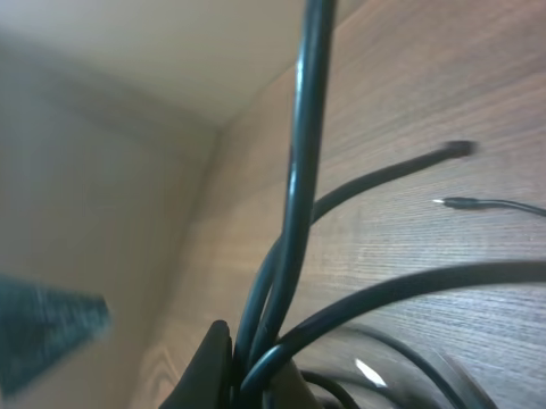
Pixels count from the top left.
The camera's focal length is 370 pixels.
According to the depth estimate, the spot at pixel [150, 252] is 88.9 cm from the camera.
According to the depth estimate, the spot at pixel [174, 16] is 63.3 cm from the camera.
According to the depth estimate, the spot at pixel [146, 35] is 69.9 cm from the camera.
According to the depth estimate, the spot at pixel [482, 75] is 28.7 cm from the camera.
